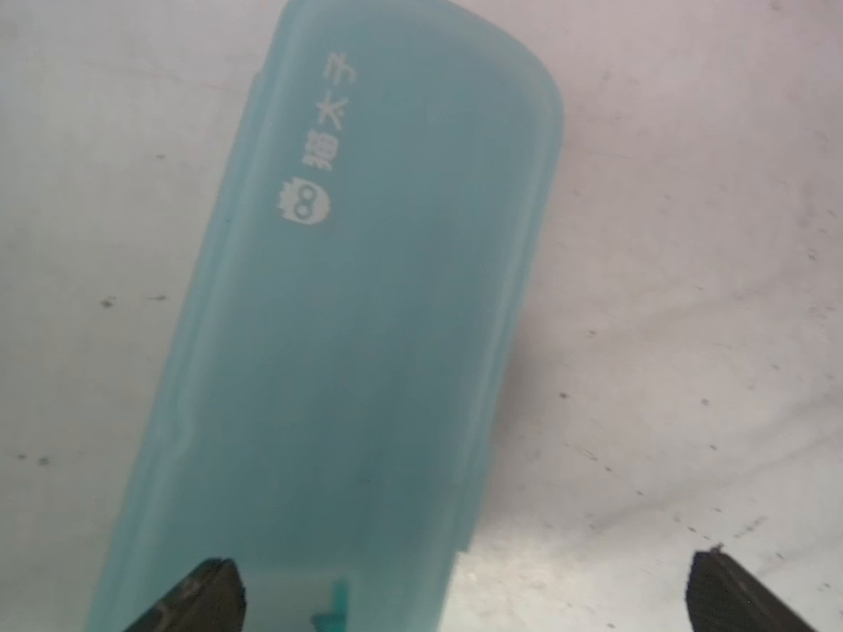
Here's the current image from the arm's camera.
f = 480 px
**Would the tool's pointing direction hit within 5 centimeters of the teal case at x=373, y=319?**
yes

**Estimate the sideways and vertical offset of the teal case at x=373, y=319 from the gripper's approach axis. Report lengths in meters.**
left by 0.019 meters / up by 0.029 meters

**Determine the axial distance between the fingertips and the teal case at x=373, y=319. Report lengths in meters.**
0.045 meters

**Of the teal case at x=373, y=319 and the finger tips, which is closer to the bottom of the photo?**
the finger tips

